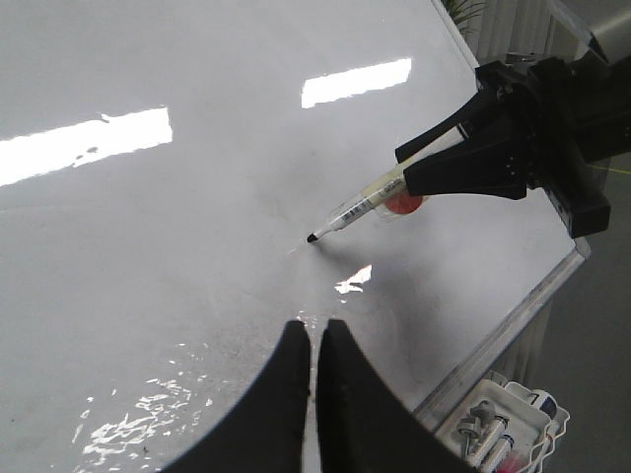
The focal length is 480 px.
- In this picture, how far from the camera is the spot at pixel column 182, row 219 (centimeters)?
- 30 cm.
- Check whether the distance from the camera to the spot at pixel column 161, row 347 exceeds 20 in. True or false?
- False.
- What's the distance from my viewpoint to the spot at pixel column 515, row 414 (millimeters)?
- 569 mm.
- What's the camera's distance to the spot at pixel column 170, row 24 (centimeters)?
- 36 cm.
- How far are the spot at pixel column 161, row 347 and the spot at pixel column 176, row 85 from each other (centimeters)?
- 18 cm.
